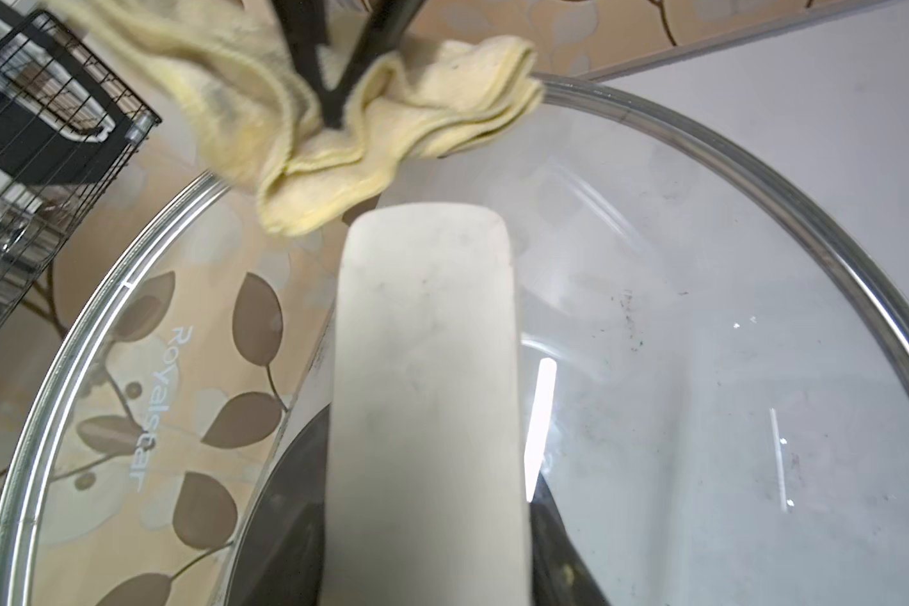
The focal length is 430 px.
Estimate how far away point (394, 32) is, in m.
0.160
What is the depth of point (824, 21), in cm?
40.3
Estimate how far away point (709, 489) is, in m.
0.291
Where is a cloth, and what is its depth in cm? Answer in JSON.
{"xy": [410, 118], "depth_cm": 15.5}
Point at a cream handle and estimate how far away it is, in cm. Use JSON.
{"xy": [423, 398], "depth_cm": 7.8}
